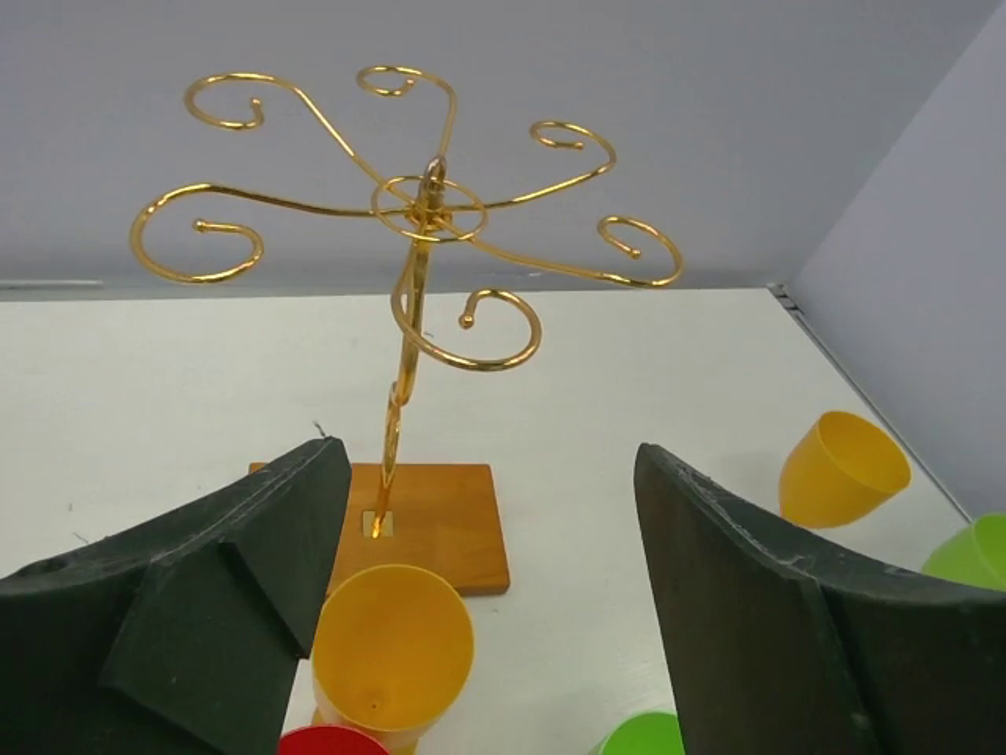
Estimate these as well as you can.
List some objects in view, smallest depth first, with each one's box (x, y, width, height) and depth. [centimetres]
gold metal mug rack: [130, 66, 554, 472], 29.7 cm
yellow plastic cup: [311, 565, 164, 187], 34.3 cm
yellow plastic cup: [780, 412, 132, 116], 54.2 cm

